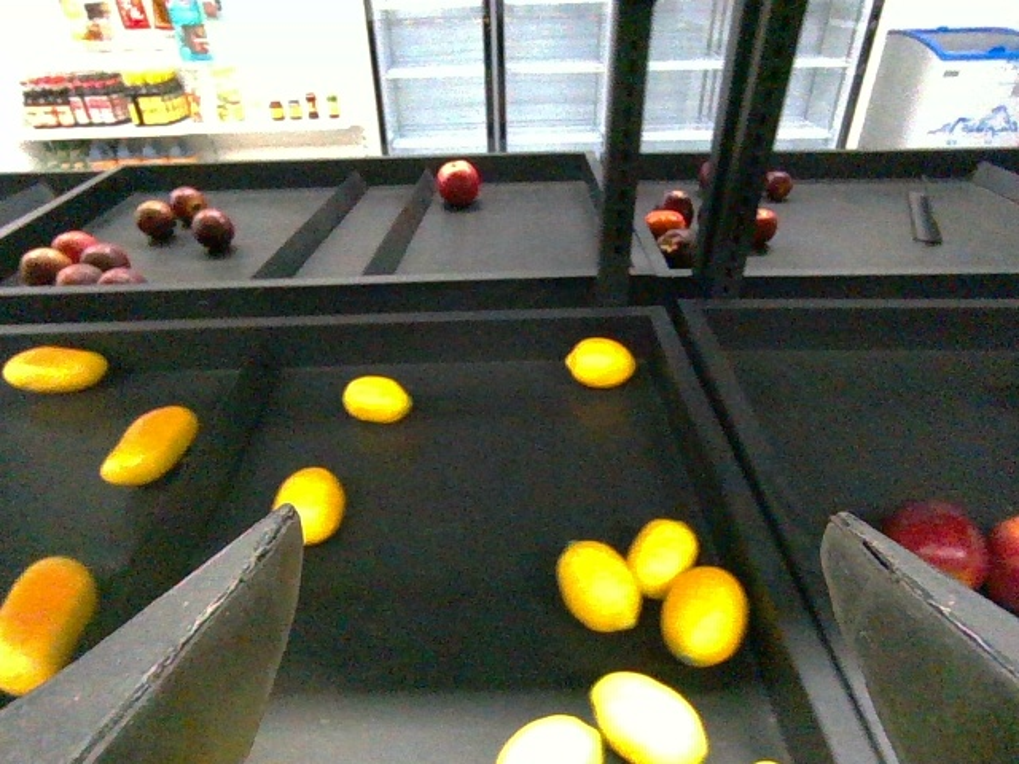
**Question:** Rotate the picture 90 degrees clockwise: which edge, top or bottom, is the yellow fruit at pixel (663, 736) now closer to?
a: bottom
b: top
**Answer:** a

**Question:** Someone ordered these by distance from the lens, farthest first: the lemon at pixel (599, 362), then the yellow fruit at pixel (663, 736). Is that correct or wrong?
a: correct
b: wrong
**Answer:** a

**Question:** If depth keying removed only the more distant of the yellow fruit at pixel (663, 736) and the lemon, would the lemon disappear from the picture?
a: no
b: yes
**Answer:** b

